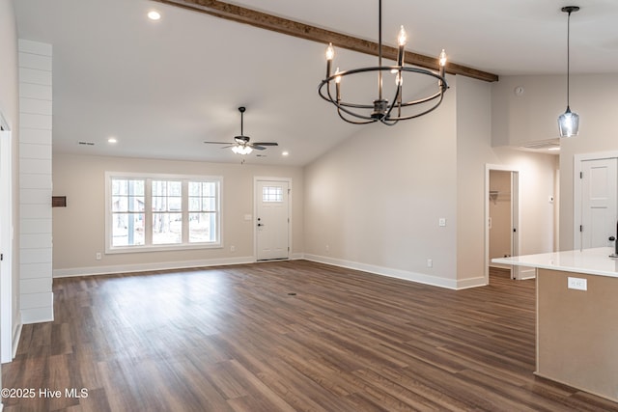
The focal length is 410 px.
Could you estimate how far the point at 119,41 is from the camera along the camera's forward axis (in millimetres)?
4934

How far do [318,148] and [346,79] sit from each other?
3021 millimetres

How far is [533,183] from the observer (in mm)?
7809

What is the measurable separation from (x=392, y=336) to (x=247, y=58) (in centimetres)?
402

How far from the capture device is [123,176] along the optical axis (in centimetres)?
866

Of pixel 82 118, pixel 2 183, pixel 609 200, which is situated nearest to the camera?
pixel 2 183

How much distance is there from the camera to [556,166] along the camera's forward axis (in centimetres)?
821

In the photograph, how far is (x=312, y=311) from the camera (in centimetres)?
530

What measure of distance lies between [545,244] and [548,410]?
6155mm

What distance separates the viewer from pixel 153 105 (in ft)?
21.7

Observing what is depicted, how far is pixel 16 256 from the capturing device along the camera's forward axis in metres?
4.31

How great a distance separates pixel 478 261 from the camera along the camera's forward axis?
6.92m

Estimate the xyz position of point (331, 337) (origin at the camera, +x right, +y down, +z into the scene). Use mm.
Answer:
(233, 1346, 4230)

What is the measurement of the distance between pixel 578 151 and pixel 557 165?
2506 mm

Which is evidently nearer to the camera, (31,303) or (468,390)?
(468,390)

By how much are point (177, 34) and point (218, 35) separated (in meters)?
0.49

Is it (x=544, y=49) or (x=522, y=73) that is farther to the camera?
(x=522, y=73)

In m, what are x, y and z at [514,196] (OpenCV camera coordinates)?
(3.77, -0.18, 7.59)

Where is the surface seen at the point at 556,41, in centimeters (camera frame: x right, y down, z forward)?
(273, -182, 454)

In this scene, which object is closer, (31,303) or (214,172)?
(31,303)

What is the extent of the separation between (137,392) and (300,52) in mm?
4567

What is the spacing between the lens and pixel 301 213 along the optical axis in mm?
10875

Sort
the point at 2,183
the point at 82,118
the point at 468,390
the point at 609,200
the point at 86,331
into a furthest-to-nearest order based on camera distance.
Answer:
the point at 82,118 → the point at 609,200 → the point at 86,331 → the point at 2,183 → the point at 468,390
